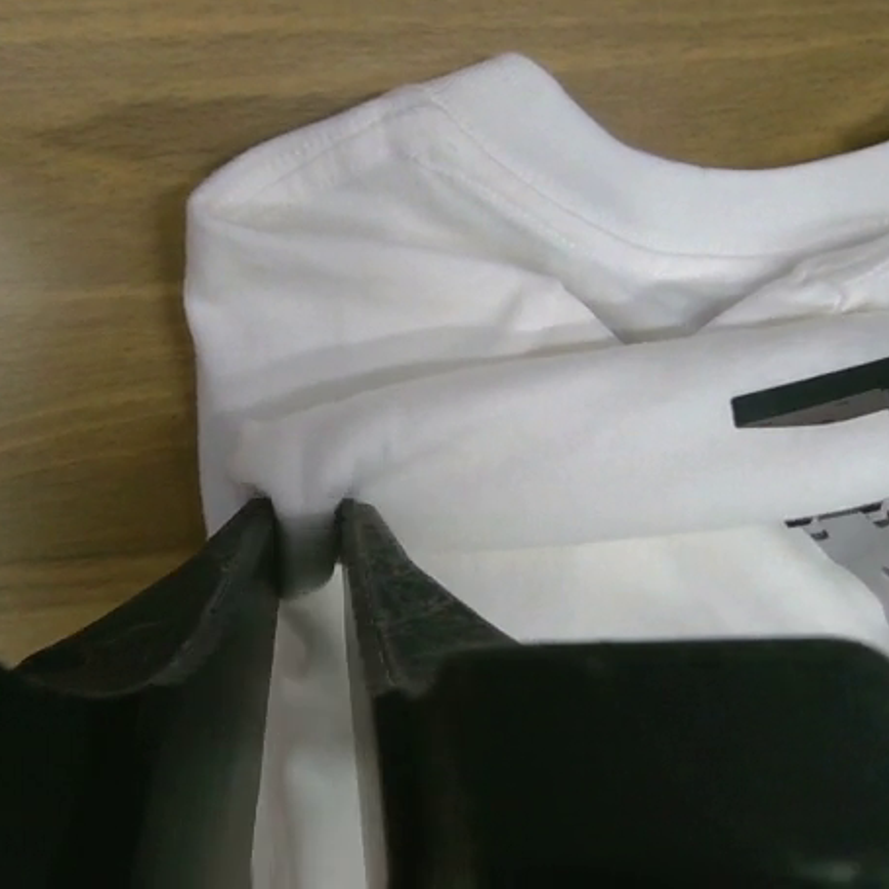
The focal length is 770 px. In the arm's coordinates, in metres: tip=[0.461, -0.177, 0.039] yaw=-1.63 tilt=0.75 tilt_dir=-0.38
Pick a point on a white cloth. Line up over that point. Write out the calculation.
White cloth: at (483, 321)
Going straight down, the gripper lands at: (309, 514)
Gap right in the picture ≈ 0.038 m
Gap up in the picture ≈ 0.036 m
Picture right, in the arm's axes = (cos(yaw), sin(yaw)) = (cos(-1.63), sin(-1.63)) = (-0.059, -0.998)
Picture up, in the arm's axes = (-sin(yaw), cos(yaw)) = (0.998, -0.059)
Move = gap right · picture right + gap up · picture up = 0.038 · (-0.059, -0.998) + 0.036 · (0.998, -0.059) = (0.034, -0.040) m
Goal = tip + move = (0.461, -0.177) + (0.034, -0.040) = (0.495, -0.217) m
Distance to move = √(0.034² + (-0.040)²) = 0.052 m
Lined up already (within 0.02 m)? 0.052 ≥ 0.02, so no
